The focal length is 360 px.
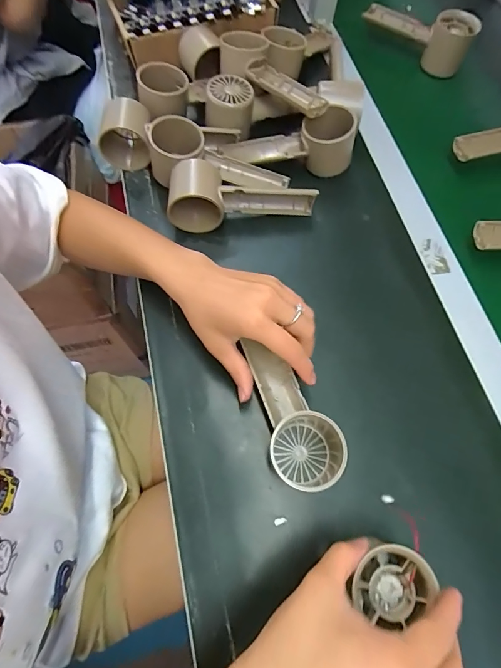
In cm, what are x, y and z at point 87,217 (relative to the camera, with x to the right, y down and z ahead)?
(-16.3, -11.7, 36.0)

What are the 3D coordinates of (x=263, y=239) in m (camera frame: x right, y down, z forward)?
(0.015, -0.108, 0.409)

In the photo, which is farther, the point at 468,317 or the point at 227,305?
the point at 468,317

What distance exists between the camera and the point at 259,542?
0.975ft

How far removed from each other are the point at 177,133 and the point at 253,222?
0.123 metres

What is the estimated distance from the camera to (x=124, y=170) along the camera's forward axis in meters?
0.432

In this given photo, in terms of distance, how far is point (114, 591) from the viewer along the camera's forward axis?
379mm

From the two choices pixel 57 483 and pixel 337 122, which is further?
pixel 337 122

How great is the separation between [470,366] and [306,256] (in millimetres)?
197

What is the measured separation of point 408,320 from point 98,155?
747mm

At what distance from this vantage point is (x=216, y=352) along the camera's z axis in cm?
30.2

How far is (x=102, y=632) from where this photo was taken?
1.228ft

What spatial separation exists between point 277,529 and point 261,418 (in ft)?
0.301

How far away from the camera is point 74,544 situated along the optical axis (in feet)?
0.953

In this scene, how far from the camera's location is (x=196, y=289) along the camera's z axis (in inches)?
11.67

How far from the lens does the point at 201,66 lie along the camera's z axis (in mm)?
467

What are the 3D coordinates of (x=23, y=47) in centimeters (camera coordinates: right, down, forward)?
(-41.7, -52.5, 66.2)

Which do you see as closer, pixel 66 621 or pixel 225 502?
pixel 225 502

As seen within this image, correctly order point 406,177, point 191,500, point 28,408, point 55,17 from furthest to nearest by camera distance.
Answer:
point 55,17 → point 406,177 → point 191,500 → point 28,408

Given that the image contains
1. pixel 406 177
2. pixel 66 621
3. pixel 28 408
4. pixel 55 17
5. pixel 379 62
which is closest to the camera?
pixel 28 408

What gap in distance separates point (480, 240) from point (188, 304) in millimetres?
313

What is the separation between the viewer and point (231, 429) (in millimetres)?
333

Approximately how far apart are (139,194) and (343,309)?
0.272m
